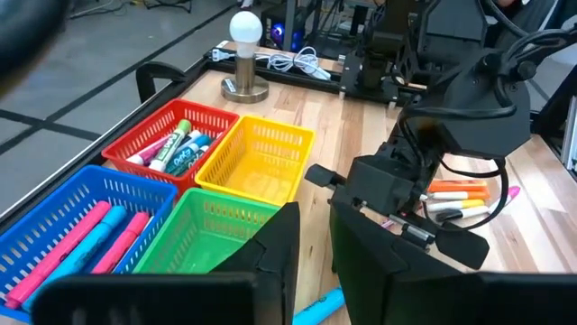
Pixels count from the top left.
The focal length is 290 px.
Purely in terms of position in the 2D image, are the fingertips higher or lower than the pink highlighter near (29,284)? The fingertips are higher in the 2D image.
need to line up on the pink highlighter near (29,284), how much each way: You'd go 24.6 cm left and 13.5 cm down.
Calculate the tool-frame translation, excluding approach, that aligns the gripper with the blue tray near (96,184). You'd move 23.1 cm left and 7.8 cm down.
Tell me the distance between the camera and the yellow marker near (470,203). About 41.0 cm from the camera.
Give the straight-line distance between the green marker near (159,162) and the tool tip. 31.8 cm away.
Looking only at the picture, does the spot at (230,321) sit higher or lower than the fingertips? In the picture, the spot at (230,321) appears lower than the fingertips.
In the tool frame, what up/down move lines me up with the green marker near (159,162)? Go 6.9 cm down.
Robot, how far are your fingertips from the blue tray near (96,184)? roughly 31.9 cm
